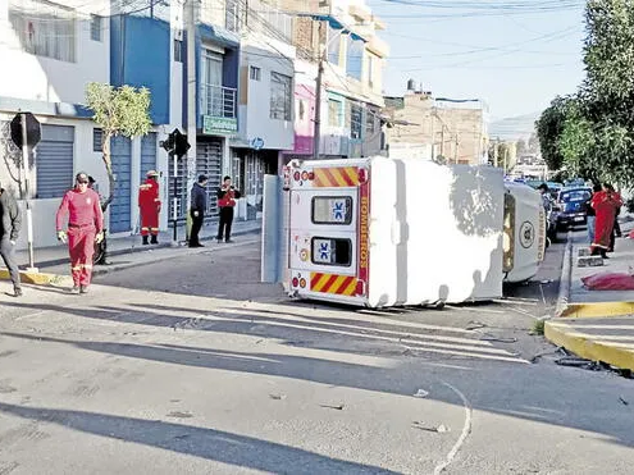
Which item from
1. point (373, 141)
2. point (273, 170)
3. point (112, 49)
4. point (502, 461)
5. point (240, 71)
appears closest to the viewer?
point (502, 461)

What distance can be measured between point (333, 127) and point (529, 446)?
45.2 m

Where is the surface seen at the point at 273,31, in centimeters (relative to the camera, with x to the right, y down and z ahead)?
(-195, -924, 4168)

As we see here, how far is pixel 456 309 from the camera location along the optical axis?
13.7 metres

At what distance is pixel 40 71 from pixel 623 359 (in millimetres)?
16652

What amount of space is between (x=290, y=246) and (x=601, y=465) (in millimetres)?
8135

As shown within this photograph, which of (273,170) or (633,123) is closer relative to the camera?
(633,123)

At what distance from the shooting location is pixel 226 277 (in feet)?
56.6

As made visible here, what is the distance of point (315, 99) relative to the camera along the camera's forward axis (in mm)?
42545

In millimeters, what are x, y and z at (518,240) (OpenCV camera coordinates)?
(3322, 42, 15268)

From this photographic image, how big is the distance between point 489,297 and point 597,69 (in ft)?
12.4

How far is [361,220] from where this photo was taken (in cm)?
1257

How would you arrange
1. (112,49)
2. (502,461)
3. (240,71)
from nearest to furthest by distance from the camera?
(502,461), (112,49), (240,71)

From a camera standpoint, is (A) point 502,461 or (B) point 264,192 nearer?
(A) point 502,461

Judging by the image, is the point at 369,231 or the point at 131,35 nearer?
the point at 369,231

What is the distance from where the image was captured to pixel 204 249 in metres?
23.6

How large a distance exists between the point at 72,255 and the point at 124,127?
7.67 meters

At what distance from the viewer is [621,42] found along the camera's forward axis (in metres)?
12.1

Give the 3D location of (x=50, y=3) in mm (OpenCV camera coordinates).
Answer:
(-6407, -5639, 22505)

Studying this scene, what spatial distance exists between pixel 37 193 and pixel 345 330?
1303 centimetres

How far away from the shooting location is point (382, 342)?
10680mm

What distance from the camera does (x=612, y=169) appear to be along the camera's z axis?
41.7 ft

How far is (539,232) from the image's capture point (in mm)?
15943
